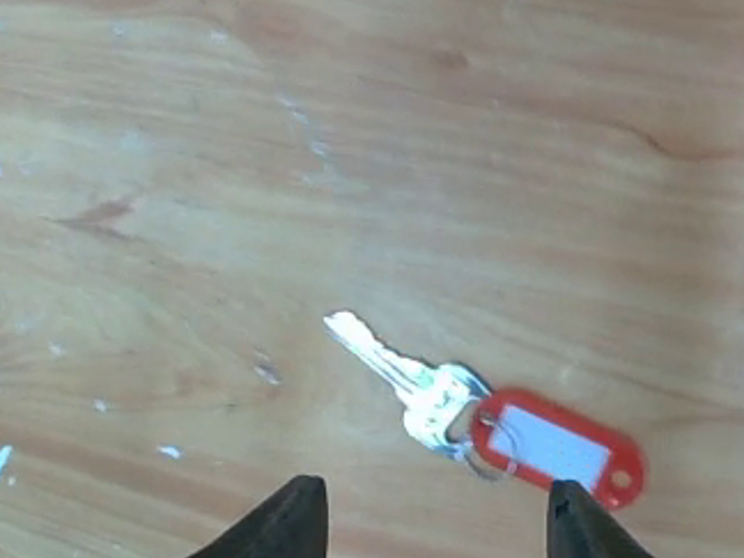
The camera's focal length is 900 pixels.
Seen from the camera, the key at 437,405 lies at a depth of 0.246 meters.
